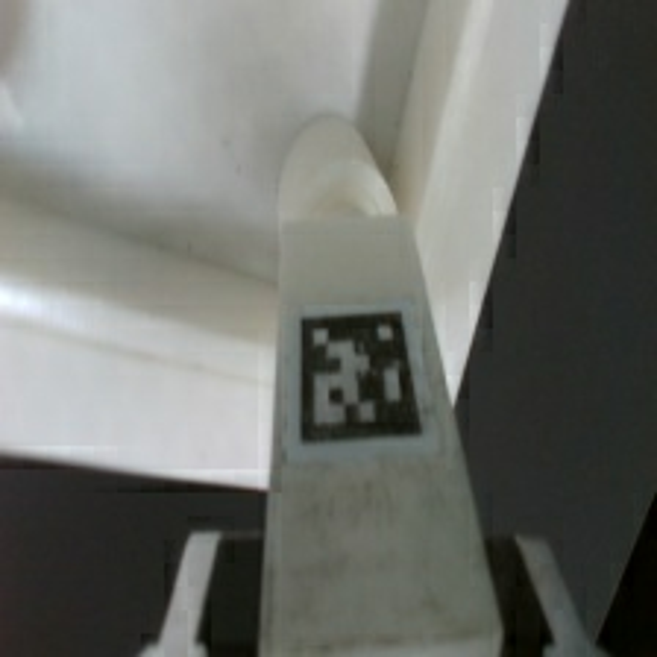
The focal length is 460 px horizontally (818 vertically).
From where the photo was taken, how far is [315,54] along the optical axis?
0.137 m

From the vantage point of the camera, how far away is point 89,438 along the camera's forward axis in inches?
4.97

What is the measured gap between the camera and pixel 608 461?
0.715 ft

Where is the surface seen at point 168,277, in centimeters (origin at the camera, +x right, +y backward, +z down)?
(-4.8, -13.4, -0.8)

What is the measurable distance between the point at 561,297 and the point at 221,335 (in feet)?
0.444

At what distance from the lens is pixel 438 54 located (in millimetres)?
130

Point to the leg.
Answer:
(359, 441)

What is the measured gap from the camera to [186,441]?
13.3 cm

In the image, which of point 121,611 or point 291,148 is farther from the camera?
point 121,611

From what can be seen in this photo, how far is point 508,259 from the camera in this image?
6.90 inches

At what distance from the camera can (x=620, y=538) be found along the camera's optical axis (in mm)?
236

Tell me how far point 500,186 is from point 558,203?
0.055 metres

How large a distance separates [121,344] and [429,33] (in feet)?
0.325

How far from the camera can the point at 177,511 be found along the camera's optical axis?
0.564ft

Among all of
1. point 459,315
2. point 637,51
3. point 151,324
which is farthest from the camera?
point 637,51

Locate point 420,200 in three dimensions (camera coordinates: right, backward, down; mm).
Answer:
(25, -130, -19)

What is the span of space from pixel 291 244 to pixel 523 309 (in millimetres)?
123

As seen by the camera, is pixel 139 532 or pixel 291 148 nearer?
pixel 291 148
